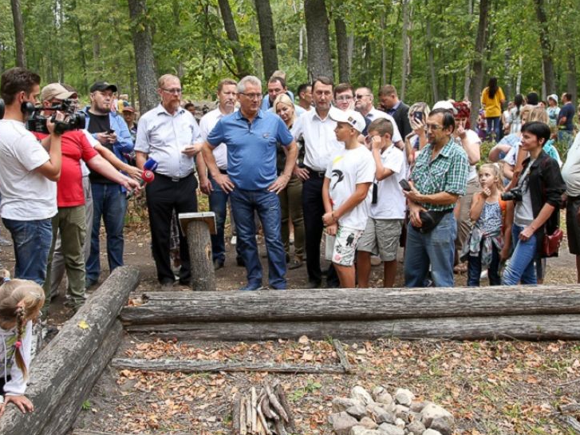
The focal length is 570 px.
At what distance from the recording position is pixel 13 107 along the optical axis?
13.6 feet

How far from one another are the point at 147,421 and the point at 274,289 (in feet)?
6.77

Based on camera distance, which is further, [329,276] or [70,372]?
[329,276]

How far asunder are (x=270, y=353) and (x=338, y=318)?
629mm

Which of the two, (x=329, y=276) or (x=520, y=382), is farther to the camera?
(x=329, y=276)

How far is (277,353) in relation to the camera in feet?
14.9

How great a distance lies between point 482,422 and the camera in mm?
3595

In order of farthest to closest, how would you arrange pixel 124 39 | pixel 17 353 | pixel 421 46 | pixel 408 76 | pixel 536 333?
pixel 408 76 > pixel 421 46 > pixel 124 39 > pixel 536 333 > pixel 17 353

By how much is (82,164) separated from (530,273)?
434 cm

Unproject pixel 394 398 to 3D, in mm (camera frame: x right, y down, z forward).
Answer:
(677, 1171, 3765)

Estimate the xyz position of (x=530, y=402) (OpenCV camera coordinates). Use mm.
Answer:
(1582, 1217, 3837)

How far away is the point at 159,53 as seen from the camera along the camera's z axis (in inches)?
649

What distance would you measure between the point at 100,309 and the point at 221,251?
266cm

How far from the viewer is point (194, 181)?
6.02 m

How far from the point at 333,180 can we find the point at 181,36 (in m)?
8.02

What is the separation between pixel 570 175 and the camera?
530cm

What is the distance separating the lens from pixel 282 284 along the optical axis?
18.4ft

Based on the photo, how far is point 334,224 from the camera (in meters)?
5.29

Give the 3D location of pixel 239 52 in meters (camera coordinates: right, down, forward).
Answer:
(-0.99, -3.25, 11.20)

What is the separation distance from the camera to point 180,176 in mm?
5846

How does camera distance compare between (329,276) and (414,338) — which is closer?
(414,338)

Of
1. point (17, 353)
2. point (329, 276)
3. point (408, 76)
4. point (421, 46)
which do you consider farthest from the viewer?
point (408, 76)

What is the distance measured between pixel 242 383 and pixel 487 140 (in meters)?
15.7
